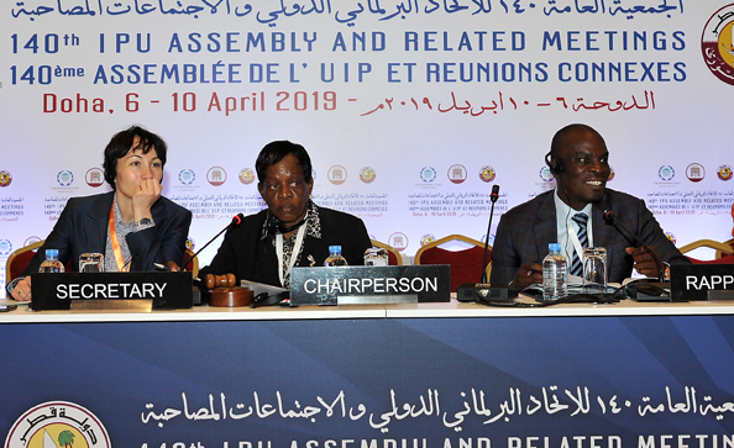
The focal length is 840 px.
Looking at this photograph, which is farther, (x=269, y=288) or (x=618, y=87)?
(x=618, y=87)

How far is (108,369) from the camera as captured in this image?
6.83ft

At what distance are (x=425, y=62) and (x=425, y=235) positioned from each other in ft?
2.76

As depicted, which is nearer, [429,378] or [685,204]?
[429,378]

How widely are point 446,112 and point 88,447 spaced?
8.37ft

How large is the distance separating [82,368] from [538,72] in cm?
276

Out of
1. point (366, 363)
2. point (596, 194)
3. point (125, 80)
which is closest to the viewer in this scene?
point (366, 363)

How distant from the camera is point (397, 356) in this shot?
2.11 m

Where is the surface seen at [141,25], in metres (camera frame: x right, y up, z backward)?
(-1.09, 0.96, -4.01)

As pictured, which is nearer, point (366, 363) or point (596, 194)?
point (366, 363)

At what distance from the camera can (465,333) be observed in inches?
83.3

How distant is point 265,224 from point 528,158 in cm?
145

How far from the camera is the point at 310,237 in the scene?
131 inches

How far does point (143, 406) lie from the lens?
207 cm

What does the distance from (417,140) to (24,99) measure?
6.26 feet

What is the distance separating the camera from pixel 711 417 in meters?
2.12

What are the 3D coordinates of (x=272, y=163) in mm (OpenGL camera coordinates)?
(-369, 236, -3276)

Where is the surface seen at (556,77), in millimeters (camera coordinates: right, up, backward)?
(921, 715, -4100)

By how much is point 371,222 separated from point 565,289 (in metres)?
1.66

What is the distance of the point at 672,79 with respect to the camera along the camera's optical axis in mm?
4107

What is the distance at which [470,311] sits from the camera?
2.11 meters

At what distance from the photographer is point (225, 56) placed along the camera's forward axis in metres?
4.04

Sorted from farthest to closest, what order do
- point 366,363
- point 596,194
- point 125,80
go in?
1. point 125,80
2. point 596,194
3. point 366,363
